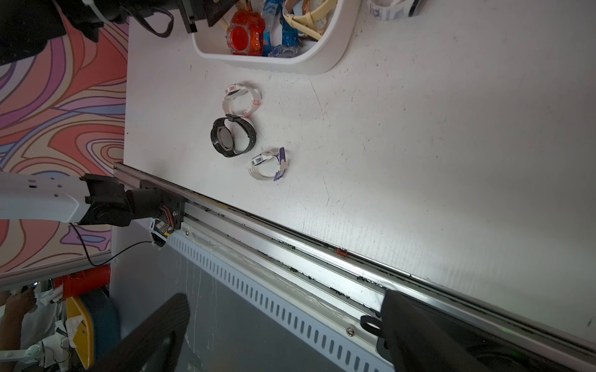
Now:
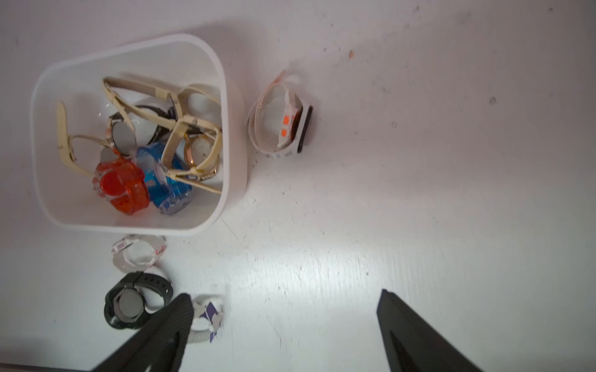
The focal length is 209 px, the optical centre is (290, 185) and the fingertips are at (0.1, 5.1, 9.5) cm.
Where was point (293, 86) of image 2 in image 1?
out of view
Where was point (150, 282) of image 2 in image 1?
[244, 123]
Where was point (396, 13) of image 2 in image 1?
out of view
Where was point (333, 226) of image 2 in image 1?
[417, 103]
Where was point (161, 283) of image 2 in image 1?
[250, 128]
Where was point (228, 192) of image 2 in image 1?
[328, 35]
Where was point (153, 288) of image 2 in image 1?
[245, 128]
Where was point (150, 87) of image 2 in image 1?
out of view
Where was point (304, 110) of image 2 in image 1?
out of view
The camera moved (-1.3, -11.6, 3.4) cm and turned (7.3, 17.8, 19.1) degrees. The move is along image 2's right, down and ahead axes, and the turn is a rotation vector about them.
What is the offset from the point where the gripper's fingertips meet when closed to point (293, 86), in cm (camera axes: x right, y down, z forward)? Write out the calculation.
Match in image 1: out of view, so can't triangulate
Estimated depth ≈ 22.0 cm
Right of the camera ≈ 0.3 cm
Down from the camera ≈ -9.8 cm
From the fingertips = (right, down, depth) - fingertips = (0.3, -9.8, 22.0) - (0.1, 5.1, 9.5) = (0.2, -14.9, 12.5) cm
Between the fingers? no
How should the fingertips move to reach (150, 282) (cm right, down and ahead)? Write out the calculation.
Match in image 1: (244, 123)
Lens distortion: small, but non-square pixels can throw off triangulation
Estimated depth ≈ 25.5 cm
Right of the camera ≈ -17.2 cm
Down from the camera ≈ 11.1 cm
From the fingertips = (right, down, depth) - fingertips = (-17.2, 11.1, 25.5) - (0.1, 5.1, 9.5) = (-17.3, 6.0, 16.0) cm
Between the fingers? no
